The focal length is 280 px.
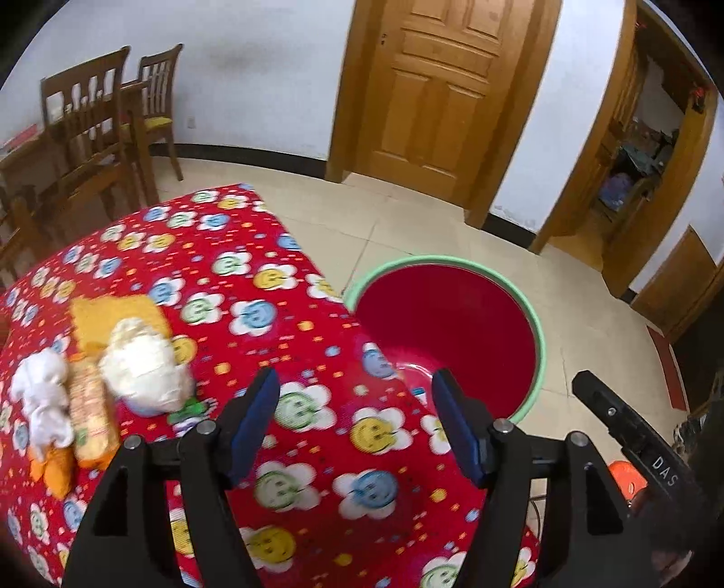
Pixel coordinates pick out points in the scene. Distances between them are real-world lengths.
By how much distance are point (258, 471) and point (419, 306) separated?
0.324m

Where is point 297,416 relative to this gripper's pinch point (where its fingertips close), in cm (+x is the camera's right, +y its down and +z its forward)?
(-4.0, 4.3, 3.9)

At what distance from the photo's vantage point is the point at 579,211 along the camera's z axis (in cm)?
164.4

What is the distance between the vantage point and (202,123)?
1443mm

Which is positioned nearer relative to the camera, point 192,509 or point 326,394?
point 192,509

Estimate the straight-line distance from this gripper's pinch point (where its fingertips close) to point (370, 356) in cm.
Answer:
8.1

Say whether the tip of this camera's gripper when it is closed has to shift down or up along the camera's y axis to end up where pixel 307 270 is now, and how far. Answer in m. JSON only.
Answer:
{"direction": "up", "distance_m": 0.062}

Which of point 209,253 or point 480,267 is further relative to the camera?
point 480,267

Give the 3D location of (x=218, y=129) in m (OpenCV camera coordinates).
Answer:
(-0.958, -1.162, 1.464)

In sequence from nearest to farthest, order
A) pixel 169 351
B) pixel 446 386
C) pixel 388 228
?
1. pixel 446 386
2. pixel 169 351
3. pixel 388 228

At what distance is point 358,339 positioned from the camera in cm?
21.9

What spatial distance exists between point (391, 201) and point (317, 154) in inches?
20.77

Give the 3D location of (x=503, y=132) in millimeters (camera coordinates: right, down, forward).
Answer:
(761, -875, 1125)

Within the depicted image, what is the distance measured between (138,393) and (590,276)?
2251 millimetres

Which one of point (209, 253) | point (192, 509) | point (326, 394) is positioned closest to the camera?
point (192, 509)

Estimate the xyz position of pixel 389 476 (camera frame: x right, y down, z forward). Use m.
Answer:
(0.019, 0.112, 0.149)

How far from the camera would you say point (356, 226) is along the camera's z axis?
1314mm

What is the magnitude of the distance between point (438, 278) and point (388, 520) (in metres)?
0.305

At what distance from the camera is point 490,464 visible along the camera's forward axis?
2.42 inches

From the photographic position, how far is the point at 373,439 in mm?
168

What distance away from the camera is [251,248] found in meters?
0.271

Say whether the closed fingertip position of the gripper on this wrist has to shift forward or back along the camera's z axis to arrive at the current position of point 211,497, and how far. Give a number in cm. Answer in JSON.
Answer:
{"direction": "back", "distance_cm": 8.6}

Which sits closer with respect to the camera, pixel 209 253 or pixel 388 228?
pixel 209 253

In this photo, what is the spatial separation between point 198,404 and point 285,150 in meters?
1.723

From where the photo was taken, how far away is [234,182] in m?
1.453

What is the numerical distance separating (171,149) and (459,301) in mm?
1784

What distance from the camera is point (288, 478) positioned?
5.52 inches
